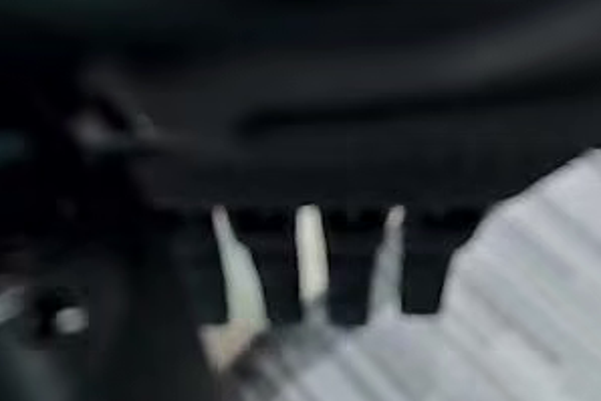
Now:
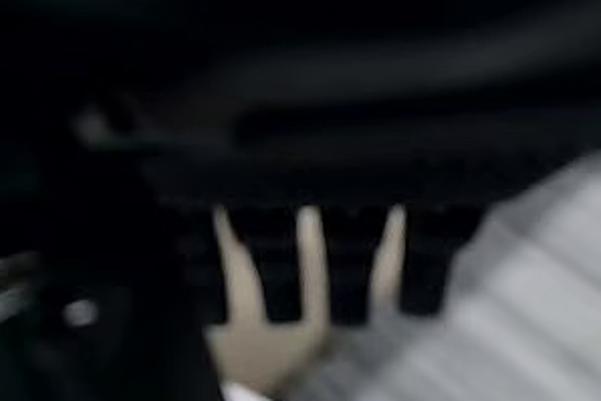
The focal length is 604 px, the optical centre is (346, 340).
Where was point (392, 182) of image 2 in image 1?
on the gripper
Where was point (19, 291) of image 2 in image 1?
on the gripper
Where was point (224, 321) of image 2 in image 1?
on the gripper
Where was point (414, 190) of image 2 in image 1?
on the gripper
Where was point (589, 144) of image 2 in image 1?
on the gripper
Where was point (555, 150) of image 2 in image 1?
on the gripper
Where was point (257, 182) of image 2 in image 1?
on the gripper
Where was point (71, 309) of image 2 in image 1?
on the gripper
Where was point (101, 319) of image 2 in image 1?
on the gripper
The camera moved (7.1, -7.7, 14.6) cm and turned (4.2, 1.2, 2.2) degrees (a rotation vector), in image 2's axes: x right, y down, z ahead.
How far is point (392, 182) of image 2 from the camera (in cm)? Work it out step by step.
Same point in image 1: it moves with the camera, so can't triangulate
Depth: about 6.9 cm
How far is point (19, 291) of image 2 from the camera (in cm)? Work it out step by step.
Same point in image 1: it moves with the camera, so can't triangulate
Depth: about 6.2 cm
